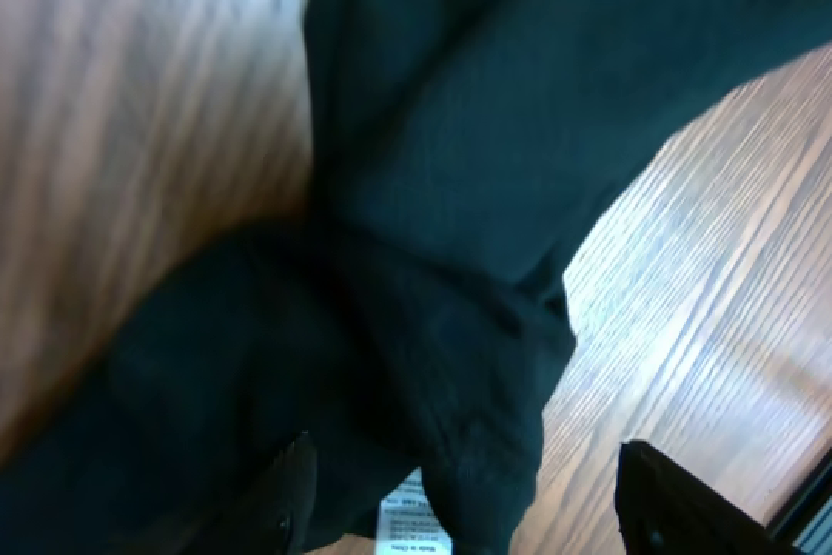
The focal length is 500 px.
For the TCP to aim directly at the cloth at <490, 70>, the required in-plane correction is 1 centimetre to the right and 6 centimetres up.
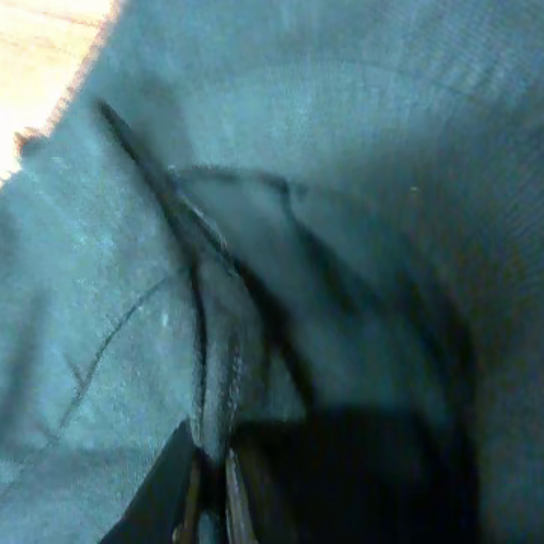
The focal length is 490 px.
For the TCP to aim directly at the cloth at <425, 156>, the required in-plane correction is 6 centimetres to the right and 4 centimetres up.
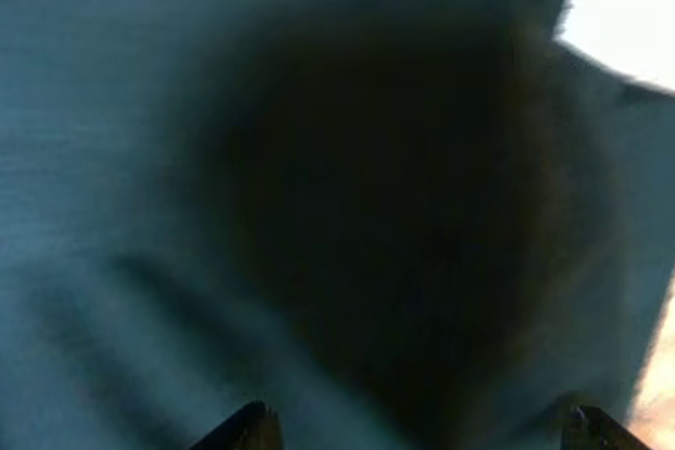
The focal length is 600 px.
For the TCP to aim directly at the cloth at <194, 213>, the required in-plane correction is 6 centimetres to the left and 0 centimetres up.
